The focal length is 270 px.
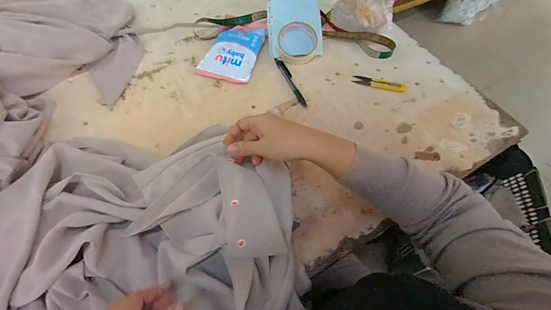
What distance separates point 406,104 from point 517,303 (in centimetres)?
38.3

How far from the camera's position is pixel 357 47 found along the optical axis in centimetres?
59.7

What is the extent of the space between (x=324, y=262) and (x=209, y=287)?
0.156 meters

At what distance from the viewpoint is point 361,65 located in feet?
1.917

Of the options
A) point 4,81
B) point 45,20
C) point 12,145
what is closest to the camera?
point 12,145

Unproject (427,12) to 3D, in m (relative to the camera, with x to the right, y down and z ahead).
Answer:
(0.977, -0.915, 1.763)

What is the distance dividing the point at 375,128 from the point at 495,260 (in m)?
0.282

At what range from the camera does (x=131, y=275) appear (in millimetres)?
354

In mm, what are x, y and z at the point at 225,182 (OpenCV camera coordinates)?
(-66, 35, 358)

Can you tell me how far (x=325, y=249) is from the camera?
0.389 m

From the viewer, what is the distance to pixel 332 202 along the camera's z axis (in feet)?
1.402

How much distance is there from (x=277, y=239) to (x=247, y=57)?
1.231ft

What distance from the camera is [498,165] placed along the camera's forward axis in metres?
1.005

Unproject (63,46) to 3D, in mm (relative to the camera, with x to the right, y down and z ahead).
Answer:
(-395, -202, 508)

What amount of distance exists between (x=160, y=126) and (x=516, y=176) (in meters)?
1.180

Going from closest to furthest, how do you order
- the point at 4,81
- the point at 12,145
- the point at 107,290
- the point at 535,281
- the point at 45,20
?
the point at 535,281 → the point at 107,290 → the point at 12,145 → the point at 4,81 → the point at 45,20

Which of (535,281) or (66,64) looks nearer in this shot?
(535,281)

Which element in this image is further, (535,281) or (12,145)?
(12,145)

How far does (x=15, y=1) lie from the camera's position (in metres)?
0.561

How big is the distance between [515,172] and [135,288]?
4.007 ft

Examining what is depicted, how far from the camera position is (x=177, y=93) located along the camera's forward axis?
525 mm

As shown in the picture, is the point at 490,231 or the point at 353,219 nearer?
the point at 490,231

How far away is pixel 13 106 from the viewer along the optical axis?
43.9 cm
